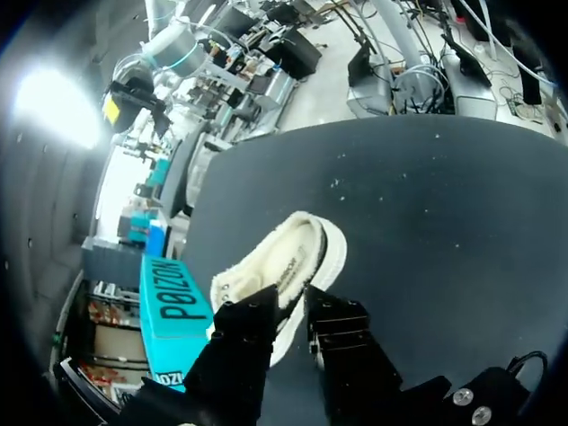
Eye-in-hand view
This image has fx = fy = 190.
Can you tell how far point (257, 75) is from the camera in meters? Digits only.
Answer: 1.60
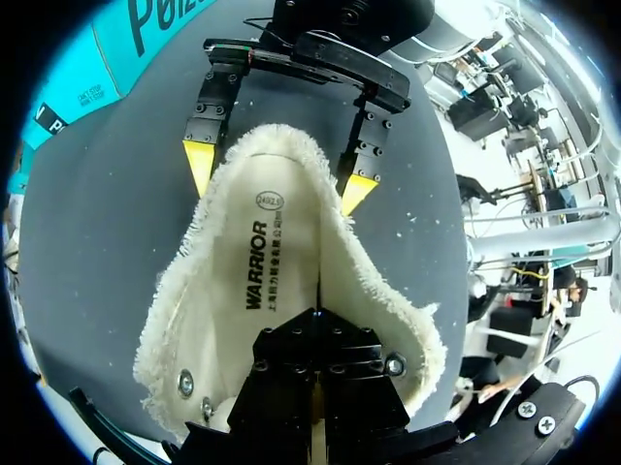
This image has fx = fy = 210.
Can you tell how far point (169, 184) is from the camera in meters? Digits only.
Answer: 0.12
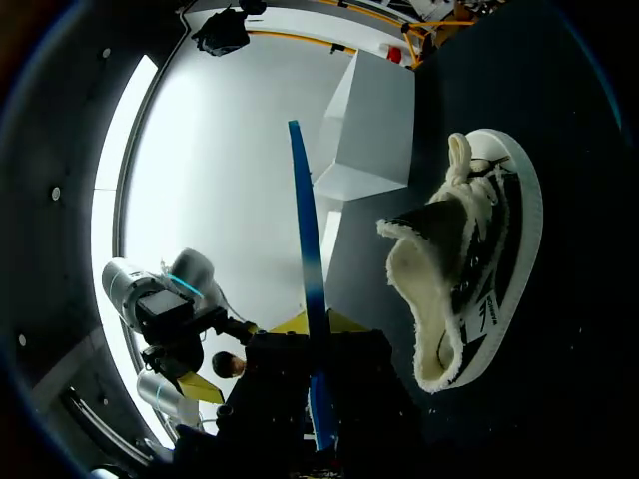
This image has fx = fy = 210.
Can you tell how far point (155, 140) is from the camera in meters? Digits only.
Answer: 1.28
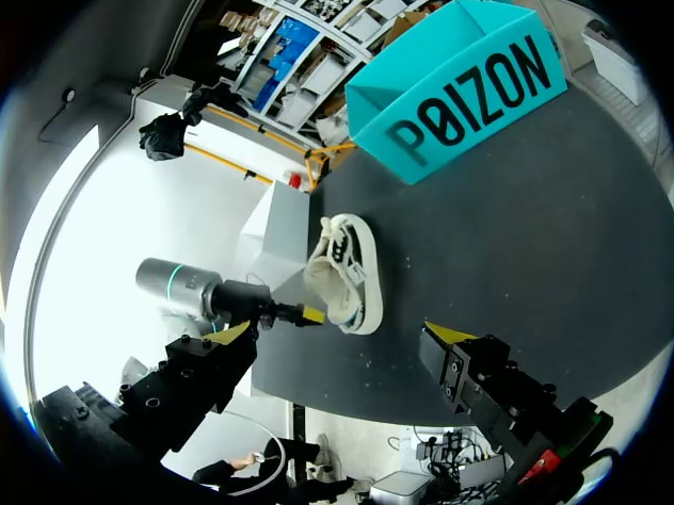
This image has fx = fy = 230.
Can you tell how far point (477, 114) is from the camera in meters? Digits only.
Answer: 0.25
